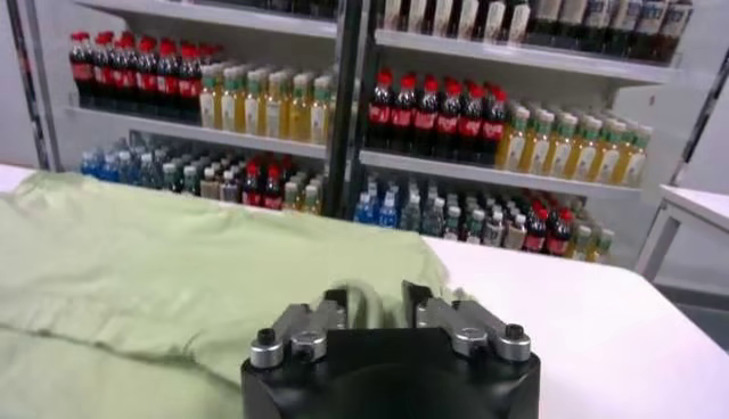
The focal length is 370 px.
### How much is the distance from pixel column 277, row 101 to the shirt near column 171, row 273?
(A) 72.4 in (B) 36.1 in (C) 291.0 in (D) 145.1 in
(B)

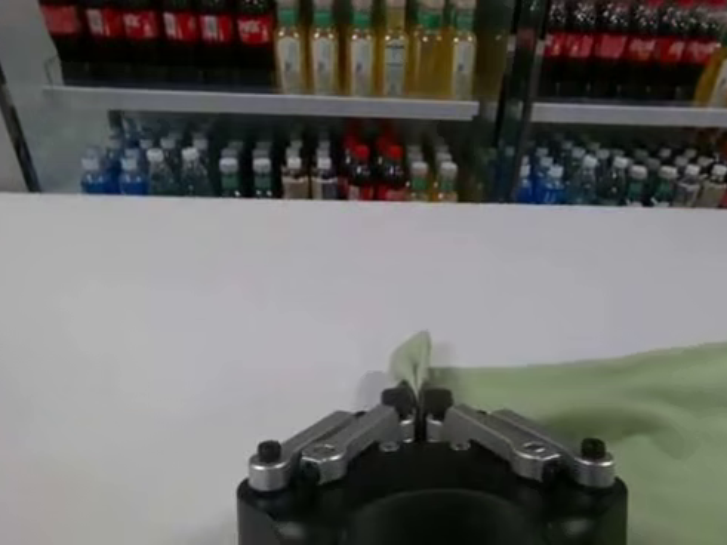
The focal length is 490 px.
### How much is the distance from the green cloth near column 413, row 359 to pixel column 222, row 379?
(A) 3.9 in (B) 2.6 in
(A)

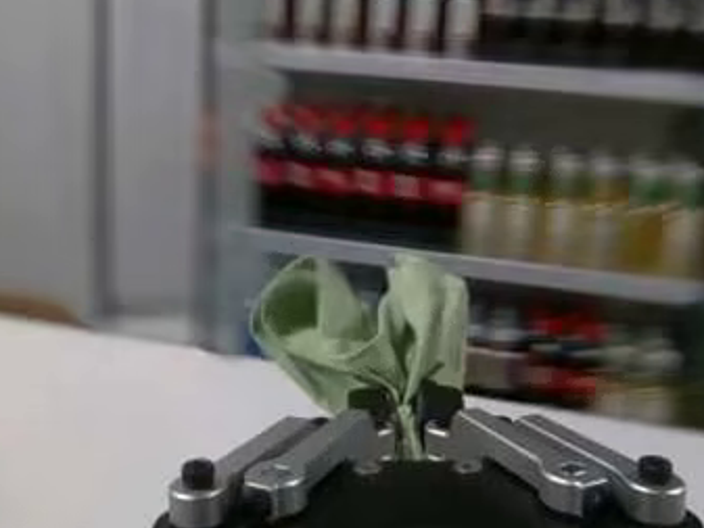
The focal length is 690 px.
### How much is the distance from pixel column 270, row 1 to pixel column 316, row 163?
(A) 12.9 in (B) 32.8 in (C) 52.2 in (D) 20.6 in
(A)

